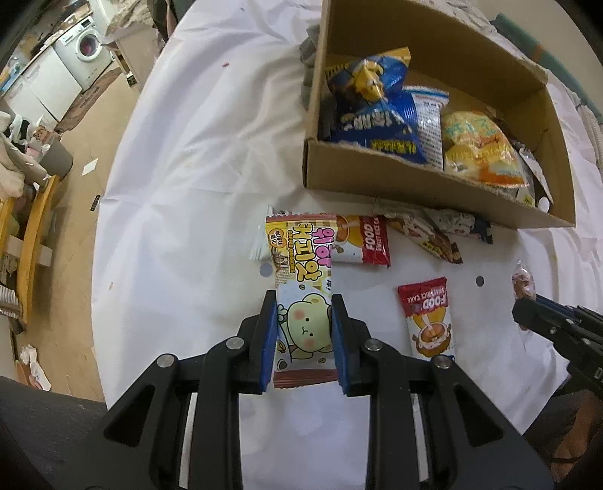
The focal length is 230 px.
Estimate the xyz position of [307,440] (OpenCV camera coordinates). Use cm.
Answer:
(0.3, 15.1, 12.8)

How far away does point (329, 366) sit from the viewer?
108mm

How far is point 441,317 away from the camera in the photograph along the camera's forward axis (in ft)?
0.484

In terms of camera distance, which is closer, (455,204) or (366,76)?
(366,76)

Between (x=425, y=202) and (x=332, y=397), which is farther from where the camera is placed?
(x=425, y=202)

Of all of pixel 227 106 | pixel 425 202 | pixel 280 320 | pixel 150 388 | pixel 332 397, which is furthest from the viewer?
pixel 227 106

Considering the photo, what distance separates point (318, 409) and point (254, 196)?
17.6 centimetres

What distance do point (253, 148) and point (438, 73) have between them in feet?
0.795

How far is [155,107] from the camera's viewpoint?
0.671 feet

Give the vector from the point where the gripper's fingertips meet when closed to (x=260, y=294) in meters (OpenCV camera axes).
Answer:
(-0.031, 0.004, 0.036)

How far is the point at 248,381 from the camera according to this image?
0.064 meters

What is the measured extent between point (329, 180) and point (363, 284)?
3.19 inches

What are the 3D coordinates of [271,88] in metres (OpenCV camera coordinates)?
(-0.037, -0.181, 0.230)

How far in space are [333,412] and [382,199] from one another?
17.2 centimetres

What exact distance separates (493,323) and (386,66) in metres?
0.243

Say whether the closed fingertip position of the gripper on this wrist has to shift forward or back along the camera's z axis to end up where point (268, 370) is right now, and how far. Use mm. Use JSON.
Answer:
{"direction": "back", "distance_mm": 57}

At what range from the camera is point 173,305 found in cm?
16.0

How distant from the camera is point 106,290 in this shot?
0.538 feet

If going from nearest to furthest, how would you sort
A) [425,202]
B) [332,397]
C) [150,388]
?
1. [150,388]
2. [332,397]
3. [425,202]

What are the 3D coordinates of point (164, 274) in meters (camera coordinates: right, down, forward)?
(-0.114, 0.028, 0.167)

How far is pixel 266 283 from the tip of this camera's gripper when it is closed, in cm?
4.6

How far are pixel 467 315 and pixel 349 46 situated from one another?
0.300m

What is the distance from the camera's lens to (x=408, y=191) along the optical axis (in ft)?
0.492

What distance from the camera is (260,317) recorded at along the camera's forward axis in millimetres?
94

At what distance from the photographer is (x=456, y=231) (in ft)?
0.590

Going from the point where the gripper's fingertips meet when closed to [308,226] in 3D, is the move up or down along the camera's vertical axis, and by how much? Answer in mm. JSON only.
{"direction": "up", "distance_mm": 42}

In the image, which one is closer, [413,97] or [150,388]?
[150,388]
